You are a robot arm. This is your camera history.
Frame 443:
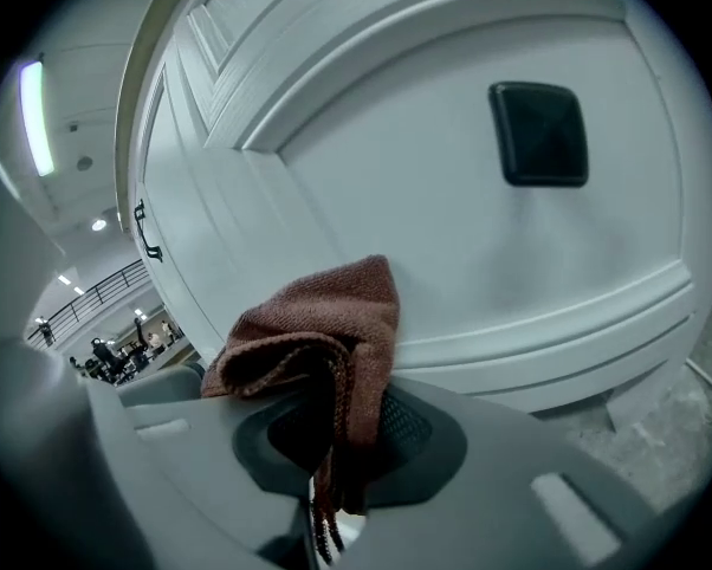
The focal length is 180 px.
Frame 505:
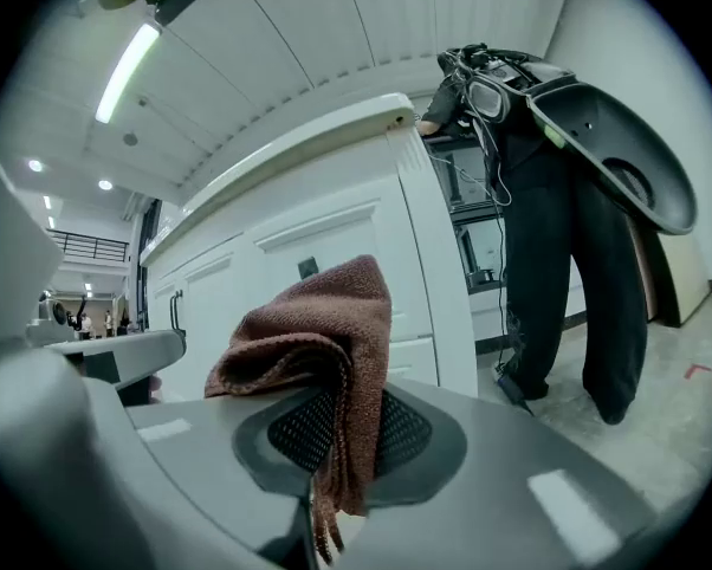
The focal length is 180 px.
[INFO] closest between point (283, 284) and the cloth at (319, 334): cloth at (319, 334)
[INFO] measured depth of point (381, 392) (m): 0.077
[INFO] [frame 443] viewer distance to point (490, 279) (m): 0.070
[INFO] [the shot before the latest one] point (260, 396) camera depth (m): 0.076
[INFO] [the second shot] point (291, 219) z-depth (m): 0.276
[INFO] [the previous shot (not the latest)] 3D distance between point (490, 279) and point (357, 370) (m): 0.078
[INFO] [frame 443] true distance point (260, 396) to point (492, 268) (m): 0.127
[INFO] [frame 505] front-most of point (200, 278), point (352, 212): point (352, 212)
